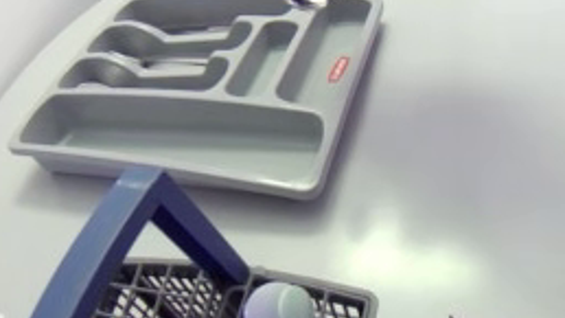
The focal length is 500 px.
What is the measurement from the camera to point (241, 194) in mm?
432

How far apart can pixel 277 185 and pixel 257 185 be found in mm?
16

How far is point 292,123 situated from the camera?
0.444m

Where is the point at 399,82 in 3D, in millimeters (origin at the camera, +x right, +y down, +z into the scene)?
(115, -78, 481)

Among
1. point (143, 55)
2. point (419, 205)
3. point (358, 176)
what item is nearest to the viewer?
point (419, 205)

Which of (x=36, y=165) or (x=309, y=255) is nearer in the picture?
(x=309, y=255)

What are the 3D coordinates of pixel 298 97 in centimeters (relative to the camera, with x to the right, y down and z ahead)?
(1.6, -6.1, 49.0)

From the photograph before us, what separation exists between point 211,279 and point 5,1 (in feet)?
2.401

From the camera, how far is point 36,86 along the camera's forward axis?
2.243 feet

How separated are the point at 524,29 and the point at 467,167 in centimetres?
21.9

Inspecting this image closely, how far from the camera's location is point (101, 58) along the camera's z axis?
0.562m

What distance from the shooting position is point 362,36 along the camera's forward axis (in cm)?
49.3

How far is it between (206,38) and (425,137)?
11.57 inches

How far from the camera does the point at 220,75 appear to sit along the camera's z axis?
51.7cm

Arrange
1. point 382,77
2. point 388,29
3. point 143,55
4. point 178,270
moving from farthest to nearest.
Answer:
1. point 143,55
2. point 388,29
3. point 382,77
4. point 178,270

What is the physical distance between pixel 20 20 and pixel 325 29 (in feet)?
1.812

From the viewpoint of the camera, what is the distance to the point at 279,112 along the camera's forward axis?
44.1cm

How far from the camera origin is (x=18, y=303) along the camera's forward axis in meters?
0.418

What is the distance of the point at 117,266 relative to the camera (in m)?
0.146

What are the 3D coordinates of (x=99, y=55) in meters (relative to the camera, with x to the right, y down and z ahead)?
(-0.222, -0.126, 0.564)

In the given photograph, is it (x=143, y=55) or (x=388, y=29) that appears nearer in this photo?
(x=388, y=29)

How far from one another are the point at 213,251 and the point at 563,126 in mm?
344

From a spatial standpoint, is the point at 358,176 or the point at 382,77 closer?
the point at 358,176
